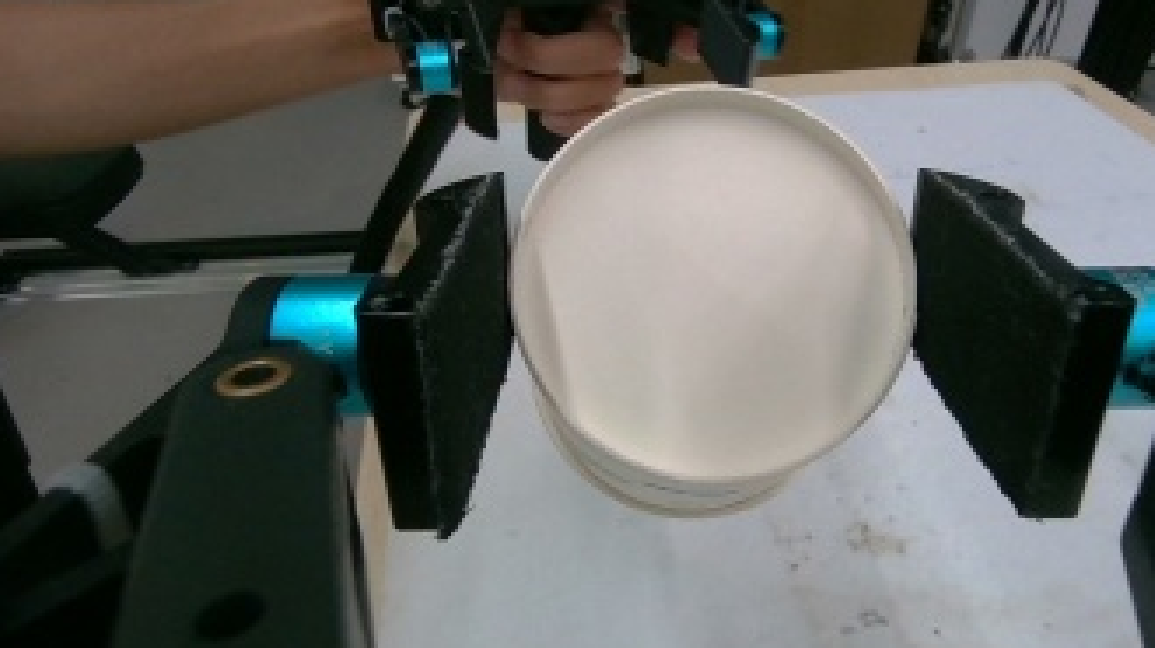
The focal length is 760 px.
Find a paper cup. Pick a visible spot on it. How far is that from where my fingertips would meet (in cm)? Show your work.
Where the fingertips would meet: pixel (710, 316), depth ≈ 11.2 cm
Paper cup: pixel (715, 253), depth ≈ 10.5 cm
Ahead = object depth − fingertip depth = 10.5 − 11.2 = -0.7 cm
Right of the fingertips ≈ 0.0 cm
Down from the fingertips ≈ -0.9 cm
Distance = √(ahead² + right² + down²) = √((-0.7)² + 0.0² + (-0.9)²) = 1.1 cm
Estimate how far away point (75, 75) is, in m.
0.362
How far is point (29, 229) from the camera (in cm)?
43.3
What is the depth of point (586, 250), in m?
0.105
